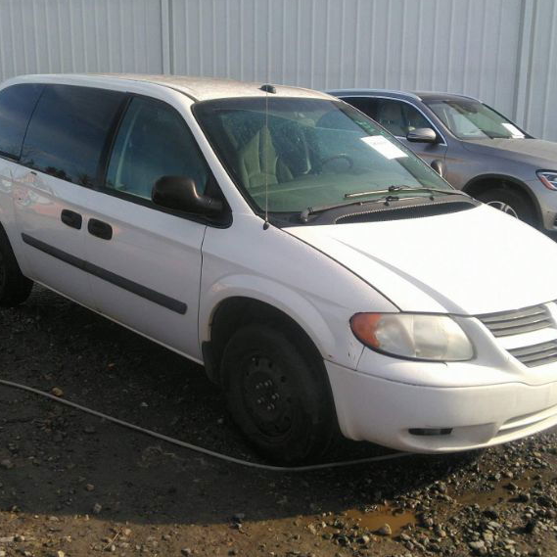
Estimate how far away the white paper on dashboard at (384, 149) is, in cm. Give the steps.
Edges: (361, 138), (408, 156)
Real size ≈ 29.7 cm
Apparent size = √((408 - 361)² + (156 - 138)²) = 50 px
Focal length ≈ 760 px
Depth = focal length · real size / apparent size = 760 · 29.7 / 50 = 451.4 cm
